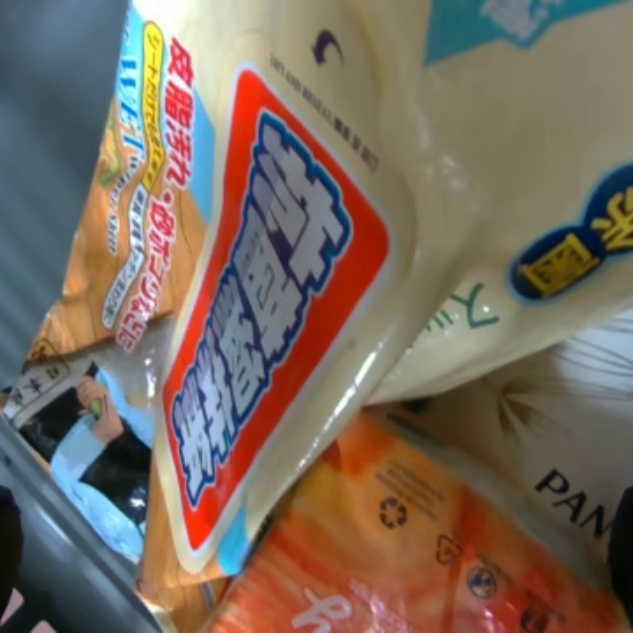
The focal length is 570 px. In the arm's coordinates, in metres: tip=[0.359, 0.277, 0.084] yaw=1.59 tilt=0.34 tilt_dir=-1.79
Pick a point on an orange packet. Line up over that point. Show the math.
Orange packet: at (424, 545)
Going straight down, the gripper lands at: (303, 511)
Offset right in the image ≈ 0.020 m
Offset up in the image ≈ -0.002 m
Image right, in the arm's axes = (cos(yaw), sin(yaw)) = (cos(1.59), sin(1.59)) = (-0.019, 1.000)
Image up, in the arm's axes = (-sin(yaw), cos(yaw)) = (-1.000, -0.019)
Move = offset right × image right + offset up × image up = 0.020 × (-0.019, 1.000) + (-0.002) × (-1.000, -0.019) = (0.002, 0.020) m
New position = tip + move = (0.359, 0.277) + (0.002, 0.020) = (0.361, 0.297) m
Distance to move = √(0.002² + 0.020²) = 0.02010 m
Lined up to begin with (within 0.02 m)? 0.02010 ≥ 0.02, so no
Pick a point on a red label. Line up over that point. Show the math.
Red label: at (287, 334)
Going straight down, the gripper lands at: (303, 511)
Offset right in the image ≈ -0.003 m
Offset up in the image ≈ 0.032 m
Image right, in the arm's axes = (cos(yaw), sin(yaw)) = (cos(1.59), sin(1.59)) = (-0.019, 1.000)
Image up, in the arm's axes = (-sin(yaw), cos(yaw)) = (-1.000, -0.019)
Move = offset right × image right + offset up × image up = -0.003 × (-0.019, 1.000) + 0.032 × (-1.000, -0.019) = (-0.032, -0.004) m
New position = tip + move = (0.359, 0.277) + (-0.032, -0.004) = (0.327, 0.273) m
Distance to move = √((-0.032)² + (-0.004)²) = 0.032 m
Lined up to begin with (within 0.02 m)? 0.032 ≥ 0.02, so no
